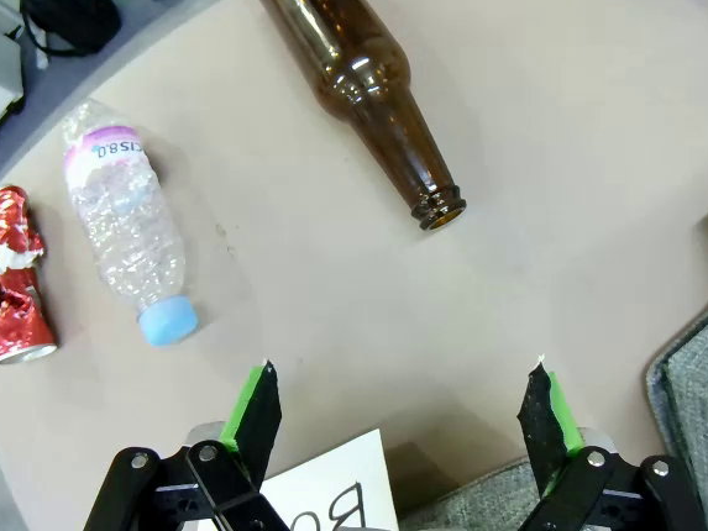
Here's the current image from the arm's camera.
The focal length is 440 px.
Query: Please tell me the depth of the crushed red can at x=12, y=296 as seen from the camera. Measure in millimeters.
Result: About 260 millimeters.
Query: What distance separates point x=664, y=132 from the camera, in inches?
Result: Roughly 8.8 inches.
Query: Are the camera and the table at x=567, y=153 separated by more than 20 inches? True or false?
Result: false
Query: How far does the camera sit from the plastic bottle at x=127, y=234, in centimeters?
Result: It's roughly 23.3 centimeters from the lens.
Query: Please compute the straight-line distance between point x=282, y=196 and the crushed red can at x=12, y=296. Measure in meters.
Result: approx 0.217 meters
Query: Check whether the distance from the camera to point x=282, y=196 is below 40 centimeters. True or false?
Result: true
